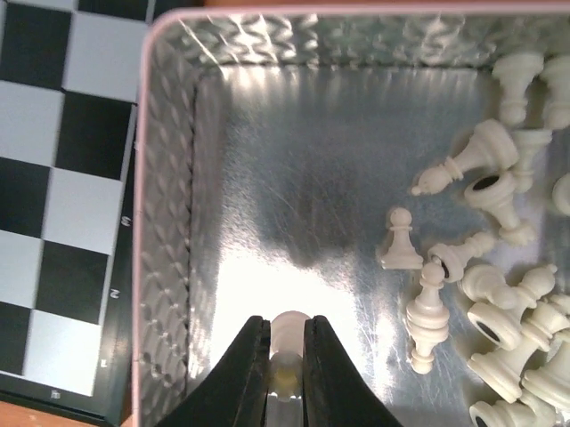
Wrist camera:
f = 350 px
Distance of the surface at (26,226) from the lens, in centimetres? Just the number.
14.9
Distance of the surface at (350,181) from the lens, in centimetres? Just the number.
14.6
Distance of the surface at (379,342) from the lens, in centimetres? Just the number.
15.0
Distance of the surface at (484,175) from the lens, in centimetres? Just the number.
13.5
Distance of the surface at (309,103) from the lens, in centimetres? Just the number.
14.6
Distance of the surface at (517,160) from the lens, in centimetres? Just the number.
12.4
